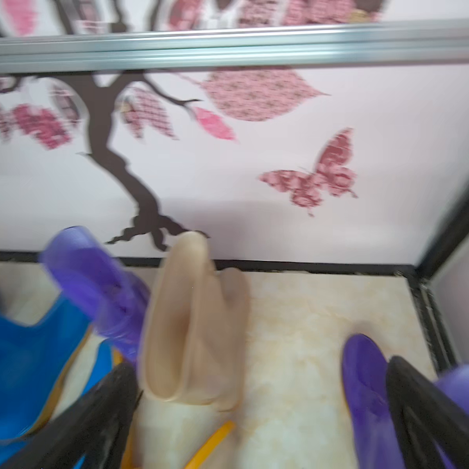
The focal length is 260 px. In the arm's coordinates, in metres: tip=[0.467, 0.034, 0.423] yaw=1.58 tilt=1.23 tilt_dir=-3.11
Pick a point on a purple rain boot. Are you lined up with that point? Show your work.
Purple rain boot: at (104, 290)
Where the gripper would land if it went straight down: (271, 465)
Gap right in the image ≈ -0.193 m
Gap up in the image ≈ 0.131 m
Image right, in the arm's axes = (cos(yaw), sin(yaw)) = (cos(1.58), sin(1.58)) = (-0.009, 1.000)
Image up, in the arm's axes = (-sin(yaw), cos(yaw)) = (-1.000, -0.009)
Move = gap right · image right + gap up · image up = -0.193 · (-0.009, 1.000) + 0.131 · (-1.000, -0.009) = (-0.129, -0.194) m
Goal = tip + move = (0.467, 0.034) + (-0.129, -0.194) = (0.338, -0.160) m
Distance to move = √((-0.129)² + (-0.194)²) = 0.233 m
Lined up (within 0.02 m)? 0.233 ≥ 0.02, so no
